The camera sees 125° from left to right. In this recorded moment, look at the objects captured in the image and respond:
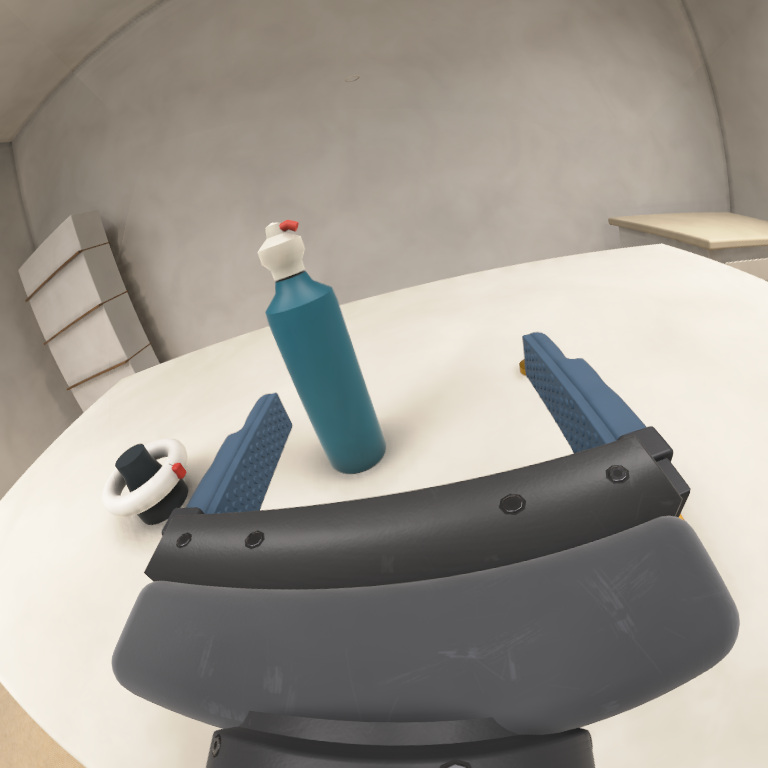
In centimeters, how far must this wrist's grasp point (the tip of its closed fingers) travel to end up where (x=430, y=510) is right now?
9.5

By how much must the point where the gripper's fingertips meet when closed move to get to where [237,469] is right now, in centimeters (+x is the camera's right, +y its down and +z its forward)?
(-5.8, 3.0, -4.1)

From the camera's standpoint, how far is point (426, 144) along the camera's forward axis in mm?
1495

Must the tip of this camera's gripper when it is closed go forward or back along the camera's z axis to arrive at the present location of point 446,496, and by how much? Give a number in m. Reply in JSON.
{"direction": "back", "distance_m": 0.091}

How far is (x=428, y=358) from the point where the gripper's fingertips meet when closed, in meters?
0.348

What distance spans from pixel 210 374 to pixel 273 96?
1644mm

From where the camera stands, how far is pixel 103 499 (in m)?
0.289

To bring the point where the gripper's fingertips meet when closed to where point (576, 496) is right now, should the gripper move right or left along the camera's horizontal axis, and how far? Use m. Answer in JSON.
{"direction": "right", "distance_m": 0.026}

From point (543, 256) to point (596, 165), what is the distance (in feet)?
2.176

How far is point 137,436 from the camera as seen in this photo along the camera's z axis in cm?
54.8

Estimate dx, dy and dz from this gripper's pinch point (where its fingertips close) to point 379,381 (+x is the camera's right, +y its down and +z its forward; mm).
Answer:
(-13, -3, 321)

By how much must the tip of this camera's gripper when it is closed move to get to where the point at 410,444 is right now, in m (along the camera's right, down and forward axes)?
(0.019, 0.060, 0.188)

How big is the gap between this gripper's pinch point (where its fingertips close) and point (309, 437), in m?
0.272

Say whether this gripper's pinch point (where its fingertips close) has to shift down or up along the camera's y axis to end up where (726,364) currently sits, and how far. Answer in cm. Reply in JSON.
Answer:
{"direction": "up", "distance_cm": 2.3}

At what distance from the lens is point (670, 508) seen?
0.140 ft

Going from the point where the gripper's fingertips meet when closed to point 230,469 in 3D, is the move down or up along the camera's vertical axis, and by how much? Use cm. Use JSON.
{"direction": "down", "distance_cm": 3.0}

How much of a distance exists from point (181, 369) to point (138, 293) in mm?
1630

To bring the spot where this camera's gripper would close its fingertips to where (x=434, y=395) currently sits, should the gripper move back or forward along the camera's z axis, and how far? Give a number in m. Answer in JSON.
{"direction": "forward", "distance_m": 0.254}

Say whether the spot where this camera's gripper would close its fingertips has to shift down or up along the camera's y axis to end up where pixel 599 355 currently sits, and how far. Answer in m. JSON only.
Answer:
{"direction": "up", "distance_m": 0.035}

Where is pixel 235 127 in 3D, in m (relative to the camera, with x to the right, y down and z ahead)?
(-0.811, -1.401, 1.436)
